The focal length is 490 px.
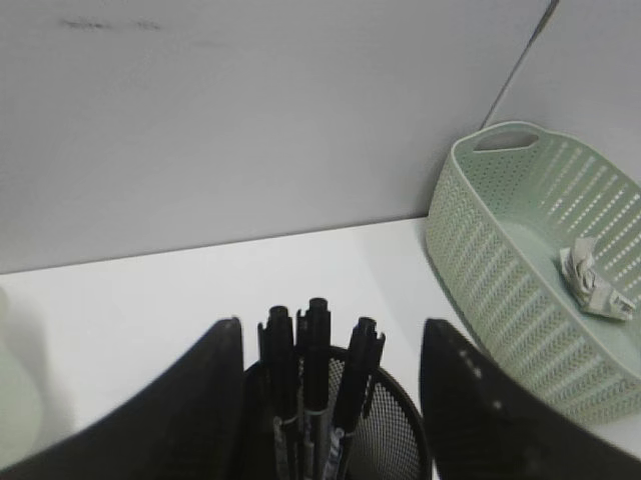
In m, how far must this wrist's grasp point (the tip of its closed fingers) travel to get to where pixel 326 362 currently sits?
0.087

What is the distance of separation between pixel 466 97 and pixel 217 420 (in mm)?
297

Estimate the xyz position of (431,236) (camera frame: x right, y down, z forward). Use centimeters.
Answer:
(8.5, 1.1, 37.7)

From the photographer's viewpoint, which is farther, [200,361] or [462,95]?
[462,95]

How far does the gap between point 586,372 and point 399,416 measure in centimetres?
12.9

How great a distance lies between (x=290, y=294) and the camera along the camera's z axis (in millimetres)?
340

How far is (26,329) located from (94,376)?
5.1 centimetres

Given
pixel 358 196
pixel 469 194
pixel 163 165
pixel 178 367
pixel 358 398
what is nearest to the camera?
pixel 178 367

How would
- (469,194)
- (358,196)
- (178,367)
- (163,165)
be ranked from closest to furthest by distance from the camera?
(178,367) < (163,165) < (469,194) < (358,196)

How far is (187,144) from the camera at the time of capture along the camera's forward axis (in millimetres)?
285

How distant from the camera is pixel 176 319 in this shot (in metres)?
0.308

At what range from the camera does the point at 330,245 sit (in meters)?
0.379

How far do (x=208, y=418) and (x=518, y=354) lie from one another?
26.4 centimetres

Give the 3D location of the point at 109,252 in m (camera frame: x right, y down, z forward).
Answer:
(-0.139, 0.020, 0.327)

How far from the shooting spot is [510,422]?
0.247 ft

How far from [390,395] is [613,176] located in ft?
0.936

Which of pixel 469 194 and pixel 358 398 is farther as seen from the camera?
pixel 469 194

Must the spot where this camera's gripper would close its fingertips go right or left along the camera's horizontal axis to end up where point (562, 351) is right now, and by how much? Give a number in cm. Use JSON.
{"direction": "right", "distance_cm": 13.2}

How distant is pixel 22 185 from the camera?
0.877ft

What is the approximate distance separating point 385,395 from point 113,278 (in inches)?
7.86

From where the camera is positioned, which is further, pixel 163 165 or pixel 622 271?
pixel 622 271

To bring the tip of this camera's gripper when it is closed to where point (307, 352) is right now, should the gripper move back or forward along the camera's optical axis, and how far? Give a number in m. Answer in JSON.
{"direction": "forward", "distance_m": 0.081}

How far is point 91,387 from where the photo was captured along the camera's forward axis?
271 millimetres

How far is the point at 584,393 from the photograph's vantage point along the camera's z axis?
274 mm

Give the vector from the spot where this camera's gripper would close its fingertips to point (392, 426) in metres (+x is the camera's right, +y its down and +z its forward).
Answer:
(0.026, 0.050, 0.077)

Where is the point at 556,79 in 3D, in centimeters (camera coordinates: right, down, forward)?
(17.0, -10.3, 35.9)

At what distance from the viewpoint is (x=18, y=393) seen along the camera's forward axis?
213 millimetres
